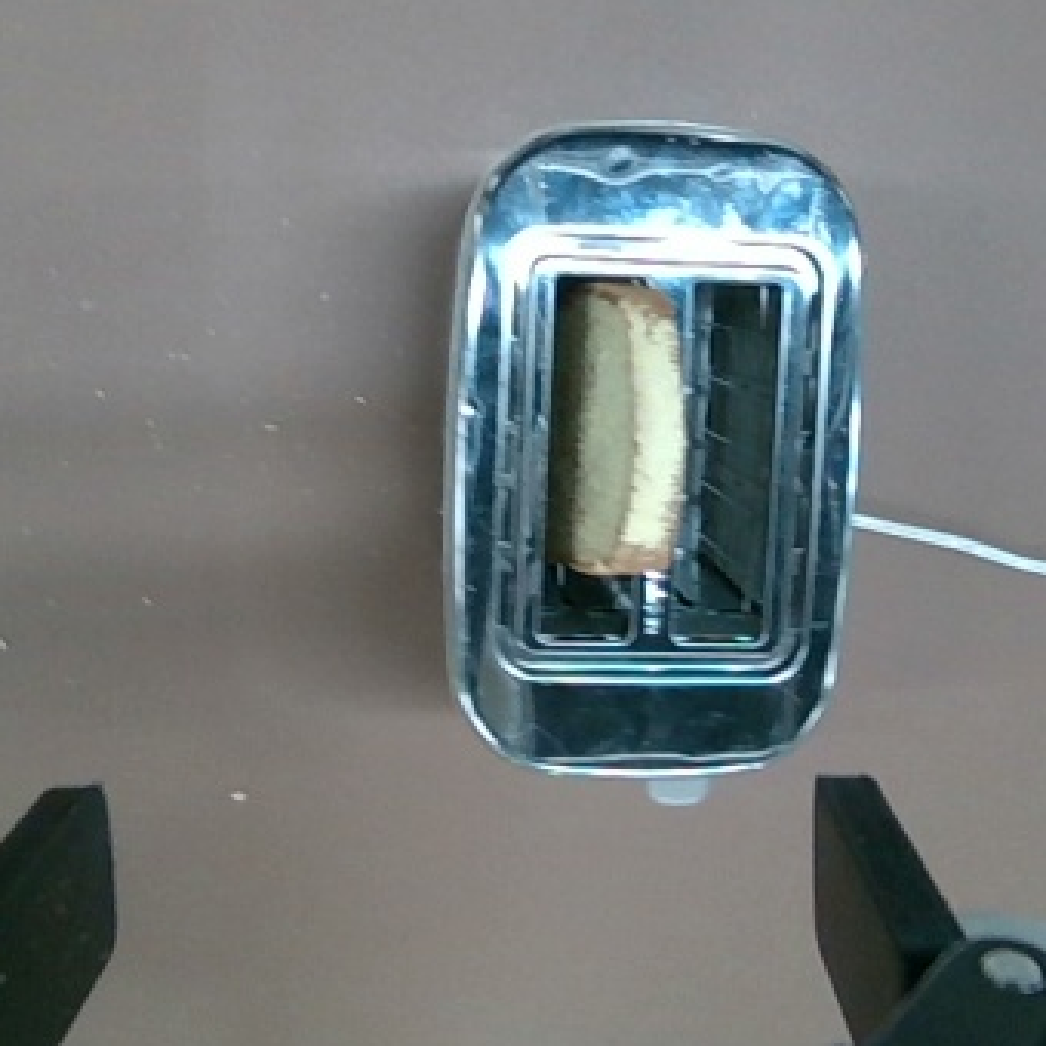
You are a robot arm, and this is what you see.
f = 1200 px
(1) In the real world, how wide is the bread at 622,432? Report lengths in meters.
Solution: 0.051 m
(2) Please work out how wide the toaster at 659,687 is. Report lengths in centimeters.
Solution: 15.3 cm
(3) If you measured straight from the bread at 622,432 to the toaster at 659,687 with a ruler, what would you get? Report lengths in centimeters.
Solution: 9.9 cm
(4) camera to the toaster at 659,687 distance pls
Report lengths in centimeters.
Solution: 44.6 cm
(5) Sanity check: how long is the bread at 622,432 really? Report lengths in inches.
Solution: 4.2 in
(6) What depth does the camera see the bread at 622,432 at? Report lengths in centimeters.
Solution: 43.2 cm
